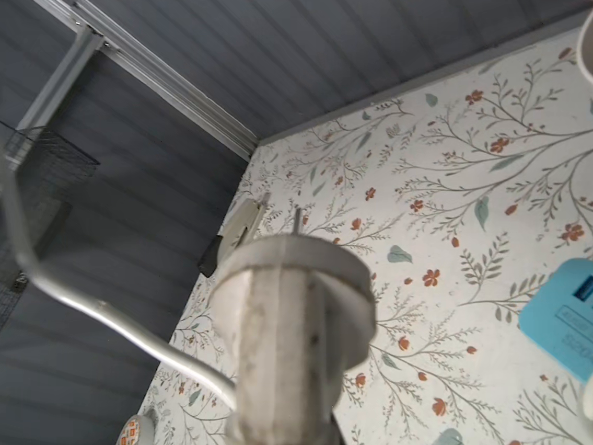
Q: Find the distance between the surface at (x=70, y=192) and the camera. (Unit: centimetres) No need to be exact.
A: 64cm
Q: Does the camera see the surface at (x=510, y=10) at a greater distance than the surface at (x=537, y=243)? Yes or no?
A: Yes
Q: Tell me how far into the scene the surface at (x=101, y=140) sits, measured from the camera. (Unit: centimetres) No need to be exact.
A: 68cm
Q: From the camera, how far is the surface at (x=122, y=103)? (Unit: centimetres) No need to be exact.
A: 70cm
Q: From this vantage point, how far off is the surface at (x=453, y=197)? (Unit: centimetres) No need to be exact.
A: 34cm
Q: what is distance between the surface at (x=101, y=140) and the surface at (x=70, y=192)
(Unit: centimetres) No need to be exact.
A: 11cm
